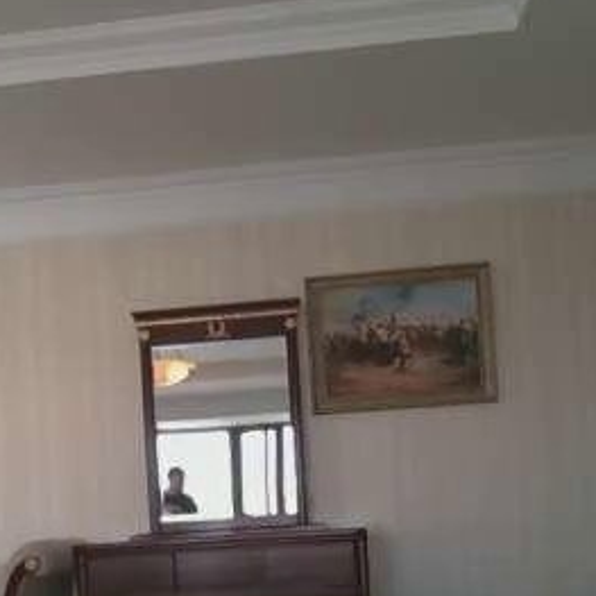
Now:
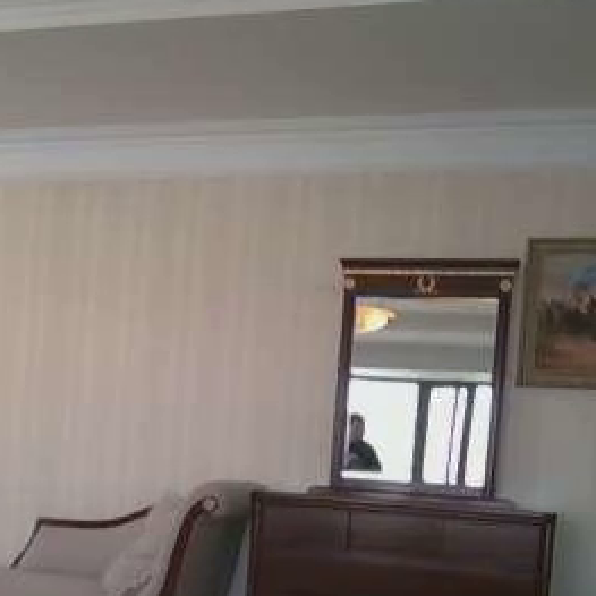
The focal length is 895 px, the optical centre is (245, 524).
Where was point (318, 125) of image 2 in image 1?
[93, 189]
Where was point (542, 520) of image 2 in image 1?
[354, 535]
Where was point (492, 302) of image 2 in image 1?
[281, 340]
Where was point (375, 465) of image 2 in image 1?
[193, 509]
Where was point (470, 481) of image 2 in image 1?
[286, 511]
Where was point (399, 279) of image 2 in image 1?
[191, 327]
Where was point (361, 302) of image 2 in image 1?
[158, 353]
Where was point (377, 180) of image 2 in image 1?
[157, 236]
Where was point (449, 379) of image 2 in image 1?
[256, 422]
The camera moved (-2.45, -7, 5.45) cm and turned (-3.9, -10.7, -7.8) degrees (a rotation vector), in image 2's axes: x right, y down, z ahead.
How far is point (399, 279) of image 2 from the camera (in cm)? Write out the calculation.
Match in image 1: (191, 327)
Lens distortion: small
Corrected for the turn = (191, 327) rotated by (3.9, 10.7, 7.8) degrees = (391, 266)
Shift in y = 266 - 279 = -13 px
Pixels from centre = 266 - 524 = -258 px
Depth = (focal length * move down - pixels from centre * move ahead) / shift = (895 * (-7) - (-258) * 5.45) / (-13) = (-6265 - (-1406.1)) / (-13) = -4858.9 / (-13) = 373.8 cm
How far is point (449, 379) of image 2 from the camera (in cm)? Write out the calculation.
Match in image 1: (256, 422)
Lens distortion: small
Corrected for the turn = (256, 422) rotated by (3.9, 10.7, 7.8) degrees = (445, 371)
Shift in y = 371 - 379 = -8 px, too small to triangulate
Depth ≈ 375.3 cm
